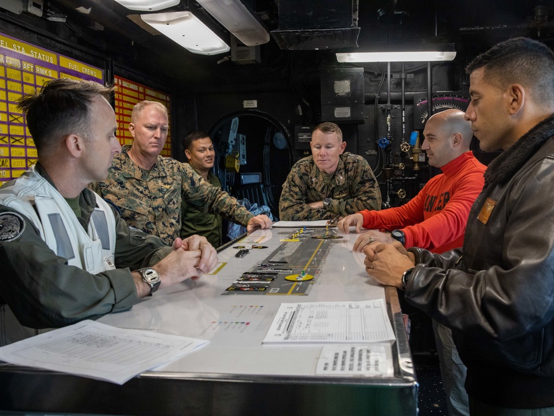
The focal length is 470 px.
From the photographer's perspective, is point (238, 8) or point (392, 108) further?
point (392, 108)

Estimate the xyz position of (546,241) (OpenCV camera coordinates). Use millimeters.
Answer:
(643, 80, 1107)

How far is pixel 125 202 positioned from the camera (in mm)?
3128

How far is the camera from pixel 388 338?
3.81 ft

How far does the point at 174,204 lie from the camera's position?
340cm

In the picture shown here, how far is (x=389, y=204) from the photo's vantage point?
593 cm

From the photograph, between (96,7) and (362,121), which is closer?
(96,7)

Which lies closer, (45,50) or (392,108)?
(45,50)

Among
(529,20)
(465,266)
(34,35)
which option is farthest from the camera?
(529,20)

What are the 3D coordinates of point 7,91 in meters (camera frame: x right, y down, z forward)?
(-1.90, -0.82, 3.37)

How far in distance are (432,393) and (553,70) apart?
241 cm

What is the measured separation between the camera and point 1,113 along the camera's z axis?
3321 millimetres

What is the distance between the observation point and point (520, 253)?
1.15 meters

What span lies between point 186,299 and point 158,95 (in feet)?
16.7

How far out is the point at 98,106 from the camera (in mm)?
1860

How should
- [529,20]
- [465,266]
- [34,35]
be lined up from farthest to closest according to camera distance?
[529,20] > [34,35] > [465,266]

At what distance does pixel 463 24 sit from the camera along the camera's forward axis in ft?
19.8

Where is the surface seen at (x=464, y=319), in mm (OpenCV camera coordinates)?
(491, 290, 1220)

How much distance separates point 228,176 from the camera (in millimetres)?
7779

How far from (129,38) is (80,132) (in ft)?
11.0

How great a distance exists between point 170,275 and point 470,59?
18.5 feet

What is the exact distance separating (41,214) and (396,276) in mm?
1204

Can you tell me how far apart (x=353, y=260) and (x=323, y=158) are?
1.91 metres
